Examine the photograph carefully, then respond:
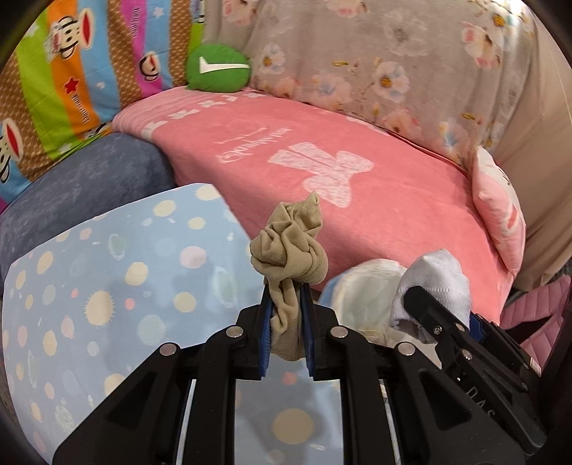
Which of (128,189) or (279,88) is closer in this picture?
(128,189)

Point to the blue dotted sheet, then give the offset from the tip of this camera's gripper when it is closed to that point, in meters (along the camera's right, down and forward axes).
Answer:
(118, 286), offset (-0.274, 0.054, 0.143)

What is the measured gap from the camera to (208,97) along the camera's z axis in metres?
0.819

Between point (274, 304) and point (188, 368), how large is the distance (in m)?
0.052

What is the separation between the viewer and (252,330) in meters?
0.081

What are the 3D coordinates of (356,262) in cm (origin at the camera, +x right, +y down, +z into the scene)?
(14.0, 6.0, 41.9)

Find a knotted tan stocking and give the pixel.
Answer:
[290, 247]

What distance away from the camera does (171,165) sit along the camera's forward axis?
660 millimetres

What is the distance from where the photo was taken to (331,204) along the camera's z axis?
42.8cm

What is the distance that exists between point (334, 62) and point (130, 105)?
36.43 inches

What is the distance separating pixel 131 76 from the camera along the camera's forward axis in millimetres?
577

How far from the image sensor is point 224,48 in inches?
32.87

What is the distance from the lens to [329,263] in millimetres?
462

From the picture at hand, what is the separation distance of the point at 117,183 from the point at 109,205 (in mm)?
70

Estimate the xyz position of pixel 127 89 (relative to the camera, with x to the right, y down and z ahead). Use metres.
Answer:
(-0.685, -0.616, 0.607)

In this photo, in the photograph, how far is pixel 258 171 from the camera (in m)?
0.464

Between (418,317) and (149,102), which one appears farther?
(149,102)

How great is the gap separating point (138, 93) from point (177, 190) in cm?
71.4

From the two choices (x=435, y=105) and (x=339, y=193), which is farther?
(x=435, y=105)
